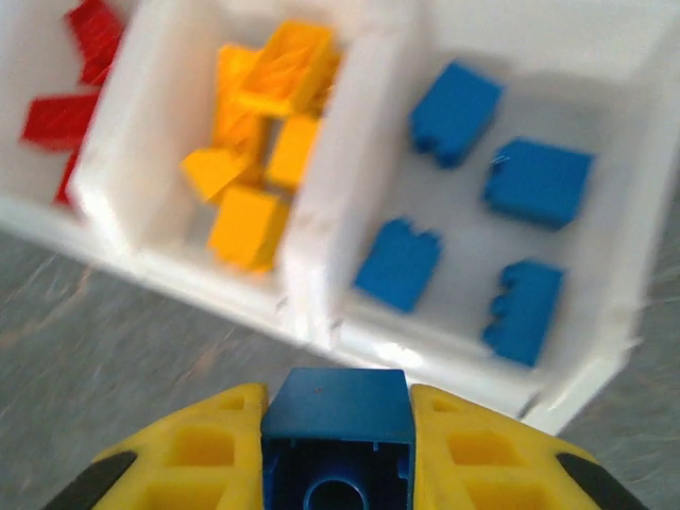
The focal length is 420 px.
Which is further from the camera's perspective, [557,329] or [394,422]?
[557,329]

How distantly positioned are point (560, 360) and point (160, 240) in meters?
0.219

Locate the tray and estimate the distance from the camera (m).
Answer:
(319, 267), 0.168 m

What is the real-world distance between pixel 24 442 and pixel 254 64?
0.297 metres

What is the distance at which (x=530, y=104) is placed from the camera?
0.231 metres

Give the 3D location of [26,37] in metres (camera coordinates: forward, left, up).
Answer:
(0.259, 0.200, 0.134)

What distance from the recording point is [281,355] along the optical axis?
249mm

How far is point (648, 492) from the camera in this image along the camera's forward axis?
0.638 feet

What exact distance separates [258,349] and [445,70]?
0.623 ft

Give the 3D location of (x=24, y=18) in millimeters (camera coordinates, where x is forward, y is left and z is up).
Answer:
(256, 198, 144)

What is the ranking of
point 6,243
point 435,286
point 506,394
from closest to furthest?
1. point 506,394
2. point 435,286
3. point 6,243

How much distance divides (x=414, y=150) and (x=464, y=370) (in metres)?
0.128

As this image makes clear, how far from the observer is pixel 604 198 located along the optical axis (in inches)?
7.14

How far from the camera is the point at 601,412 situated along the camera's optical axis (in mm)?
204

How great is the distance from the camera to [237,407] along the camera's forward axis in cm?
8.0

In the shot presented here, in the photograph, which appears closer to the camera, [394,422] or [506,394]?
[394,422]

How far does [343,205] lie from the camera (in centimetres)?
16.9

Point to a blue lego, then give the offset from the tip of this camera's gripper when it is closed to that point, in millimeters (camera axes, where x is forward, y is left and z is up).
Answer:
[336,426], offset (-16, 2, 2)

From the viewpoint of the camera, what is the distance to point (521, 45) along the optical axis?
0.643 ft
